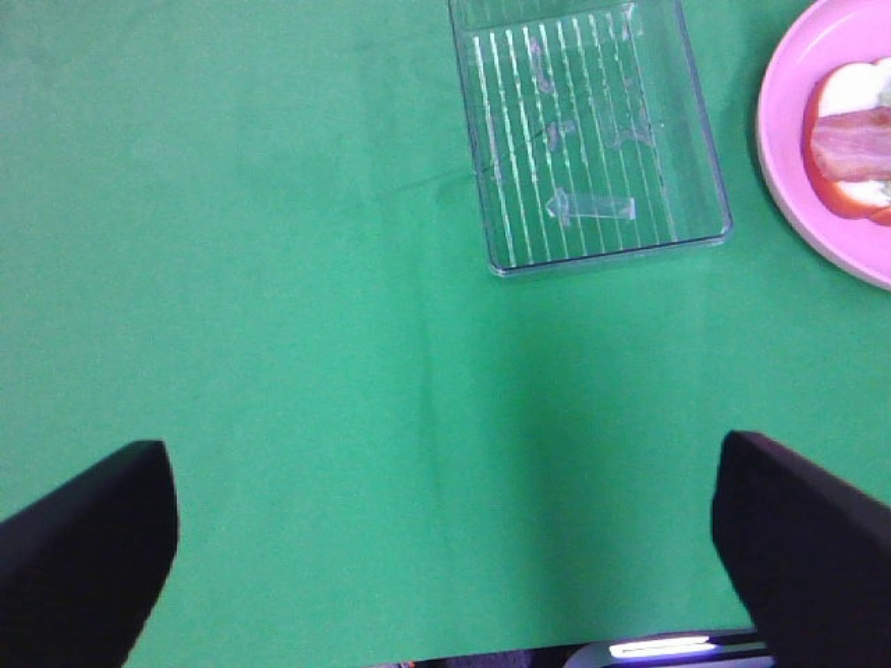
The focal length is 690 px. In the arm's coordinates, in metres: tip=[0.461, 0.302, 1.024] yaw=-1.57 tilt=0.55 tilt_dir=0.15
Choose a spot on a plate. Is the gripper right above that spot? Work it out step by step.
Plate: at (837, 34)
Spot straight below the gripper: (473, 444)
Offset right in the image: about 0.222 m
Offset up in the image: about 0.253 m
Image right, in the arm's axes = (cos(yaw), sin(yaw)) = (cos(-1.57), sin(-1.57)) = (0.001, -1.000)
Image up, in the arm's axes = (-sin(yaw), cos(yaw)) = (1.000, 0.001)
Move = offset right * image right + offset up * image up = 0.222 * (0.001, -1.000) + 0.253 * (1.000, 0.001) = (0.253, -0.222) m
Target = tip + move = (0.461, 0.302) + (0.253, -0.222) = (0.714, 0.080) m
Length of the move = sqrt(0.253^2 + (-0.222)^2) = 0.337 m
Lined up (within 0.02 m)? 0.337 >= 0.02, so no
